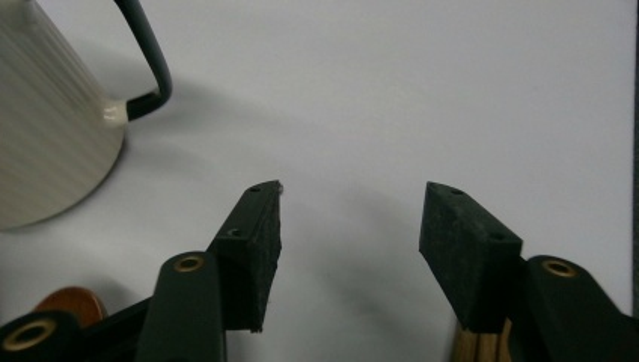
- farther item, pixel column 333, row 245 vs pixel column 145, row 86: pixel column 145, row 86
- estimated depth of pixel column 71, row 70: 13.2 cm
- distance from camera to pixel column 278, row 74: 19.8 cm
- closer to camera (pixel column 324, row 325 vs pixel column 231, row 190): pixel column 324, row 325
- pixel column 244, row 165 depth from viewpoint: 16.7 cm
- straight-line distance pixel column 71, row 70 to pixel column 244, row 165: 8.1 cm
